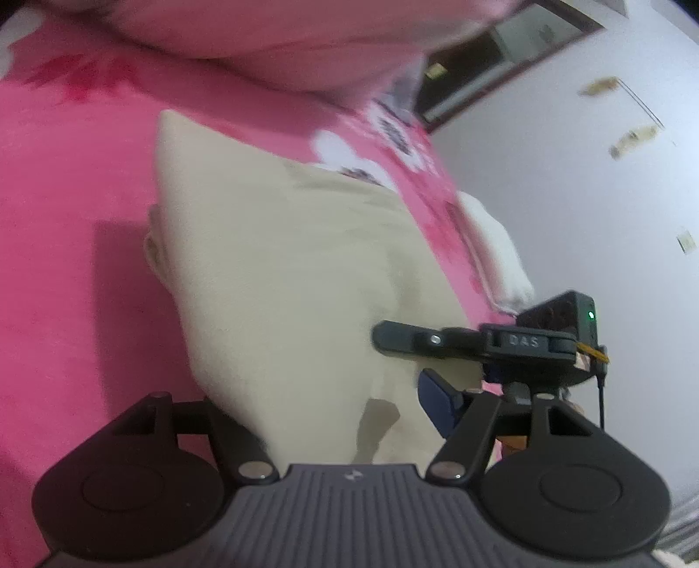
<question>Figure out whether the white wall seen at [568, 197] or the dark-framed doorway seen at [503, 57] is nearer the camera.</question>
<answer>The white wall is closest.</answer>
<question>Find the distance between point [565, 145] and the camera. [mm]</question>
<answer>Somewhere near 1324 millimeters.</answer>
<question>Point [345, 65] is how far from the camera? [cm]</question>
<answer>Somewhere near 37.5 centimeters.</answer>
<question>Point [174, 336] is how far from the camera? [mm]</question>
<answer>168 millimeters from the camera.</answer>
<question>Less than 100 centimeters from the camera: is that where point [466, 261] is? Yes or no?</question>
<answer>yes</answer>
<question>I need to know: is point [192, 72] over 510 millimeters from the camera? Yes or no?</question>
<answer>no</answer>
